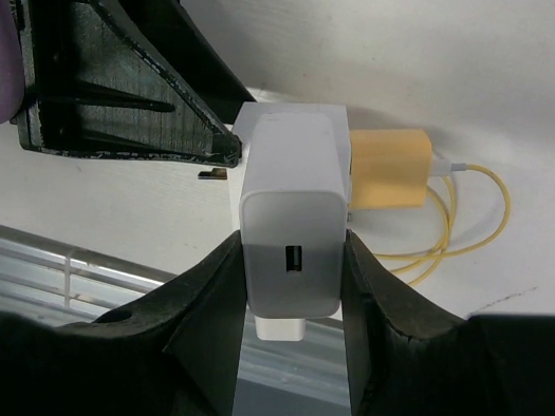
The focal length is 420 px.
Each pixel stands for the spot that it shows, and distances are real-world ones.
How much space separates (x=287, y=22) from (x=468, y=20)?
116mm

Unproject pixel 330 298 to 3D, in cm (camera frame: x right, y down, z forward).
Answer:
(1.8, 3.0, 13.7)

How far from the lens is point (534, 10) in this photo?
0.237 meters

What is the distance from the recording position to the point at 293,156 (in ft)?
0.436

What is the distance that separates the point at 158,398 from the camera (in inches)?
2.57

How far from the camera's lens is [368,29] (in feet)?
0.850

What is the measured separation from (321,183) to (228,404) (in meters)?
0.065

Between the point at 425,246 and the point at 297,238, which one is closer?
the point at 297,238

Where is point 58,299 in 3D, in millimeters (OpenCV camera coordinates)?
(-206, 86, 411)

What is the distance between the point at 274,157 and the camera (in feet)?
0.434

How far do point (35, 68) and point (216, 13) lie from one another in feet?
0.478

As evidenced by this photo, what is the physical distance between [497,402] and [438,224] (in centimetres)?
30.1

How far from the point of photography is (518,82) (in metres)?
0.257

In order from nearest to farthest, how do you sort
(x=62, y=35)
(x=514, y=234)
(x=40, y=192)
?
1. (x=62, y=35)
2. (x=514, y=234)
3. (x=40, y=192)

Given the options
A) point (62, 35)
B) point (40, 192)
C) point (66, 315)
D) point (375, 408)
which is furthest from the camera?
point (66, 315)

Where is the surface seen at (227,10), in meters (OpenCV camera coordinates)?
(-0.033, -0.130, 0.269)

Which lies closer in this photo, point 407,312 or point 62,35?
point 407,312

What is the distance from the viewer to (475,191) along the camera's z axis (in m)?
0.295

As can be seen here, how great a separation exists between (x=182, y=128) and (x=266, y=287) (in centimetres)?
8.5

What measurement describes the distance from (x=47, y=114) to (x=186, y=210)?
0.181 m

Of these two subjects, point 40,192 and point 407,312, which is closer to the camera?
point 407,312

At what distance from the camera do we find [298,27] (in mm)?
266

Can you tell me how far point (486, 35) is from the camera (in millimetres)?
248
